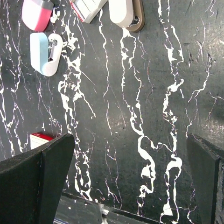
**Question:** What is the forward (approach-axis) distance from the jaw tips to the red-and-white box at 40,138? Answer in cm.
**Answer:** 12.5 cm

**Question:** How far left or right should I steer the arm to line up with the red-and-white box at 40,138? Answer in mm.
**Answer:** Left: 175 mm

